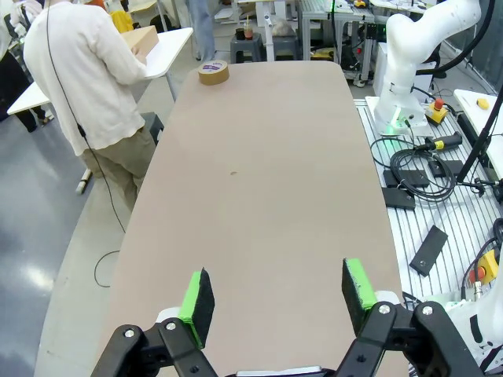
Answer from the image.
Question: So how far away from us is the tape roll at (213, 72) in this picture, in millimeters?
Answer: 948 millimeters

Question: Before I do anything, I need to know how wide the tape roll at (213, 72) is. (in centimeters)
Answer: 11.1 centimeters

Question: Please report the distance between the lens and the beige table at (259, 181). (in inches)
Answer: 26.7 inches

